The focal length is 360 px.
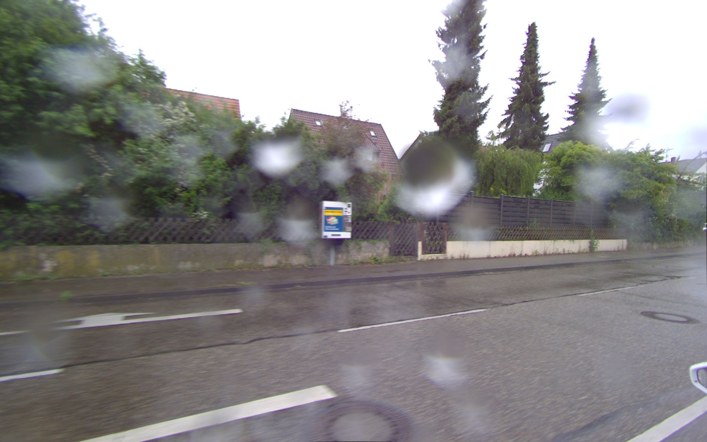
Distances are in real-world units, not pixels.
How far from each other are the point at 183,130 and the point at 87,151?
2.02m

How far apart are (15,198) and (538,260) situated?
49.7 ft

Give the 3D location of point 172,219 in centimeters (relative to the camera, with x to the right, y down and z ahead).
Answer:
(-487, -11, 960)

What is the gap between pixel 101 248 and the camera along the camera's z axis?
26.2ft

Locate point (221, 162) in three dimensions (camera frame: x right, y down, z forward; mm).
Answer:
(-3479, -1532, 9394)

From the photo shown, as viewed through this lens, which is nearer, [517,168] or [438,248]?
[438,248]

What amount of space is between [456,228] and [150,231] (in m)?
9.95

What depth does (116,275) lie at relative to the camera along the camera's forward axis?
8.05 metres

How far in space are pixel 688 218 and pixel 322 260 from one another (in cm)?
2837

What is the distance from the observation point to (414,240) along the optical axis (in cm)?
1248

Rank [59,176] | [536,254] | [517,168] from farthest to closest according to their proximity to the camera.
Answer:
1. [517,168]
2. [536,254]
3. [59,176]

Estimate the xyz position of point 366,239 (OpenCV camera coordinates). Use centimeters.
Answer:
(31, 48, 1149)

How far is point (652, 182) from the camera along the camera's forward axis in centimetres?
1884

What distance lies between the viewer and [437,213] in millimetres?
14083

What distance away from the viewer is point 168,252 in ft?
28.4

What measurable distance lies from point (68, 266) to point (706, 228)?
40.3m

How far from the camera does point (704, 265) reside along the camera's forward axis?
13.8 metres

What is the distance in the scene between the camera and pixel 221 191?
9570 millimetres

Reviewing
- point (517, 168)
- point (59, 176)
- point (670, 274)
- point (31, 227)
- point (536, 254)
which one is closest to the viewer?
point (31, 227)

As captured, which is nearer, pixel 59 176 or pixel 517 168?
pixel 59 176

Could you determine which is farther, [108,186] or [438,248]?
[438,248]

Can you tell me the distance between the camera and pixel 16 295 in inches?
285

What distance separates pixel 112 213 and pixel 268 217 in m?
3.85
